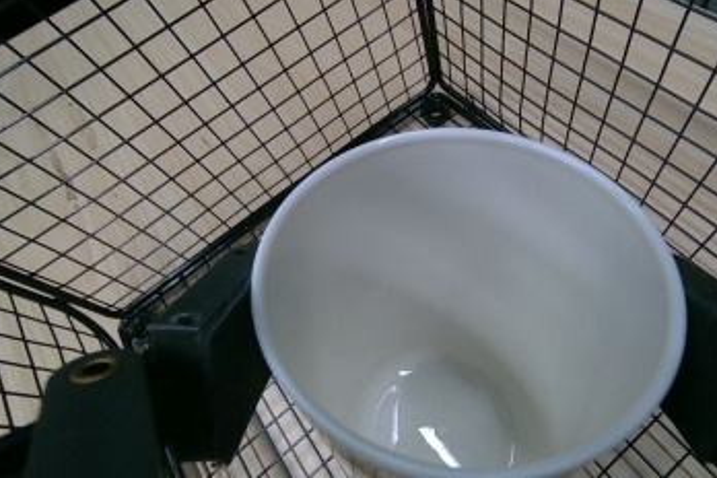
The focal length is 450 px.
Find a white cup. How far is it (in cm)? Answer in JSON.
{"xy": [468, 297], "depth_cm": 11.1}
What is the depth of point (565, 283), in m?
0.09
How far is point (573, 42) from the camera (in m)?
0.25
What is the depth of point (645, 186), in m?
0.20
